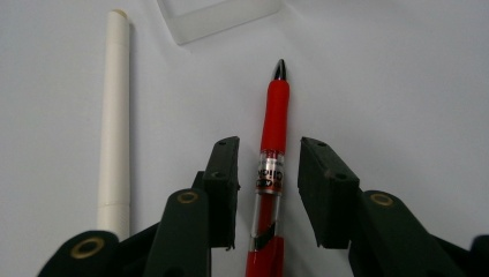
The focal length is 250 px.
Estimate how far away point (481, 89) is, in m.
0.129
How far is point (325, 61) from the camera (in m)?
0.140
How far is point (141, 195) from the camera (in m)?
0.116
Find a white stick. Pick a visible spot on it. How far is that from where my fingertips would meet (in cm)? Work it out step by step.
Where the fingertips would meet: at (263, 157), depth ≈ 11.2 cm
White stick: at (114, 184), depth ≈ 11.3 cm
Forward = object depth − fingertip depth = 11.3 − 11.2 = 0.1 cm
Right of the fingertips ≈ -6.7 cm
Down from the fingertips ≈ 1.2 cm
Total distance = √(forward² + right² + down²) = √(0.1² + (-6.7)² + 1.2²) = 6.8 cm
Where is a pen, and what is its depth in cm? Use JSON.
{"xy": [265, 253], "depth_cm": 9.9}
